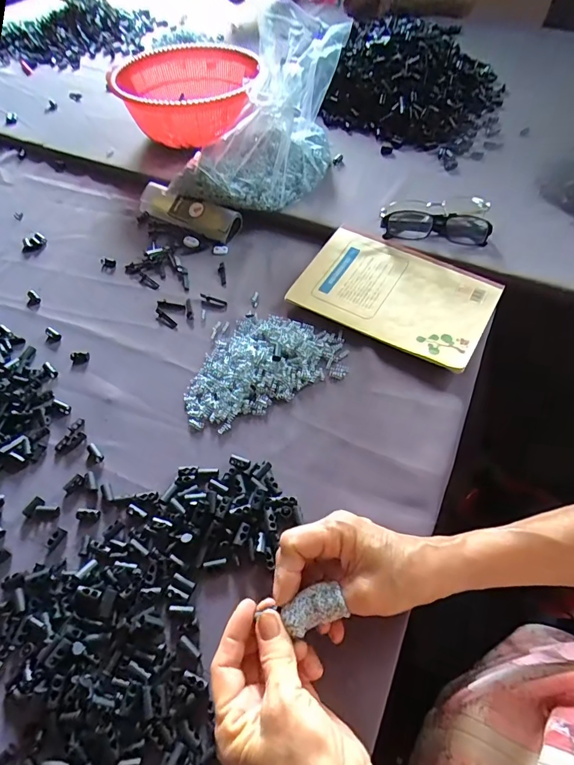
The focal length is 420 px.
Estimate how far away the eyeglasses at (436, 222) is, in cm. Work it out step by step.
Edges: (379, 223), (491, 223)
Real size ≈ 13.8 cm
Size in pixels = 491 - 379 = 112 px
Depth = focal length * real size / size in pixels = 420 * 13.8 / 112 = 51.8 cm
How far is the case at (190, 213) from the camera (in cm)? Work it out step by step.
Edges: (140, 197), (238, 231)
Real size ≈ 14.2 cm
Size in pixels = sqrt((238 - 140)^2 + (231 - 197)^2) = 104 px
Depth = focal length * real size / size in pixels = 420 * 14.2 / 104 = 57.3 cm
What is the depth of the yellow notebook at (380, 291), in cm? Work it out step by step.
Edges: (311, 261), (484, 331)
Real size ≈ 21.0 cm
Size in pixels = sqrt((484 - 311)^2 + (331 - 261)^2) = 187 px
Depth = focal length * real size / size in pixels = 420 * 21.0 / 187 = 47.2 cm
